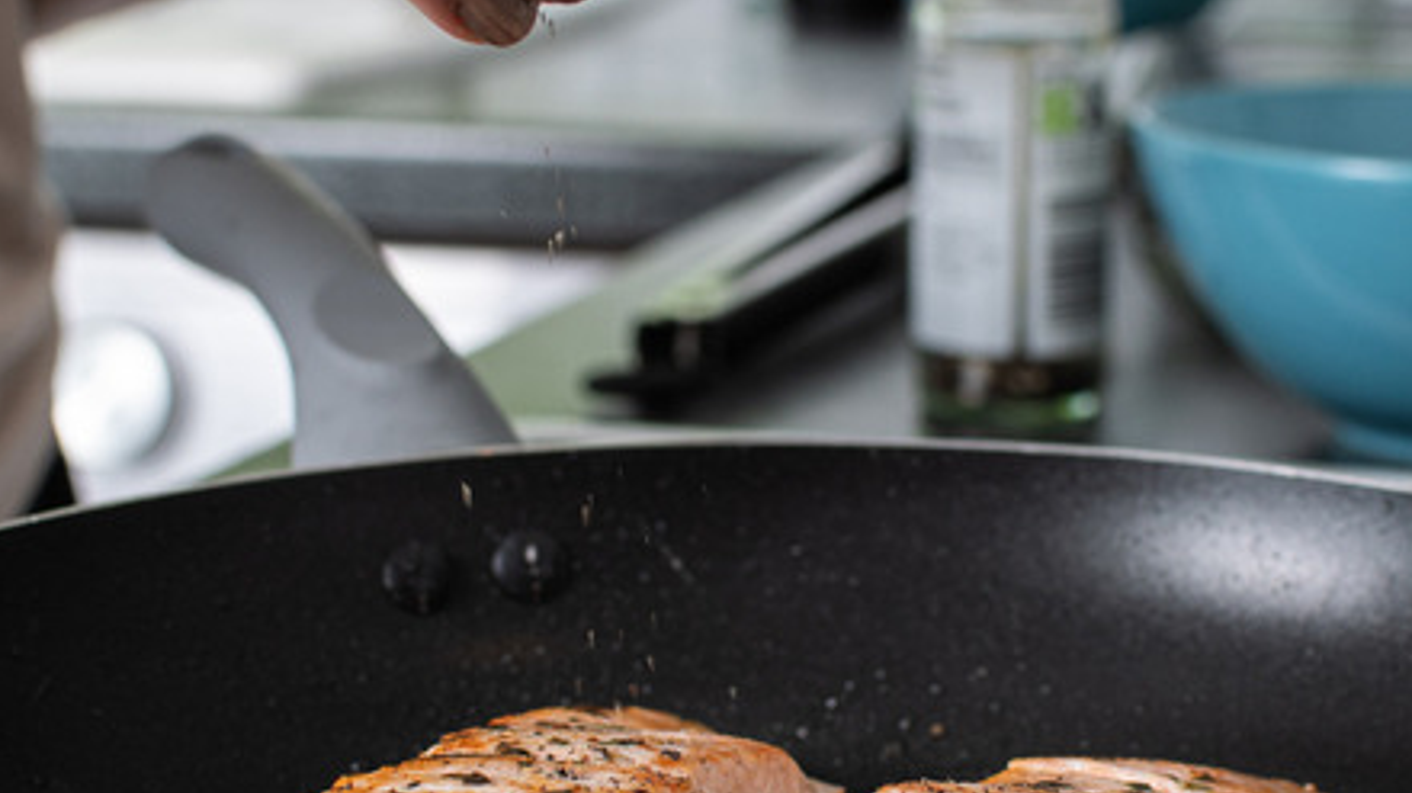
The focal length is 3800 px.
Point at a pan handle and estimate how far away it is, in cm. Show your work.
Pixel: (322, 309)
Endpoints: (181, 146), (450, 451)
Apparent size = √((450 - 181)² + (451 - 146)²) = 407 px
Actual size ≈ 7.4 cm
Distance = focal length × actual size / apparent size = 3800 × 7.4 / 407 = 69.1 cm
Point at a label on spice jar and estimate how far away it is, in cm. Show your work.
Pixel: (1009, 200)
Endpoints: (1006, 357), (1012, 43)
Apparent size = √((1012 - 1006)² + (357 - 43)²) = 314 px
Actual size ≈ 6.7 cm
Distance = focal length × actual size / apparent size = 3800 × 6.7 / 314 = 81.1 cm
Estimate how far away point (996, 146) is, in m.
0.81
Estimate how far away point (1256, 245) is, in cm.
79.5
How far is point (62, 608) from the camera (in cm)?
64.5
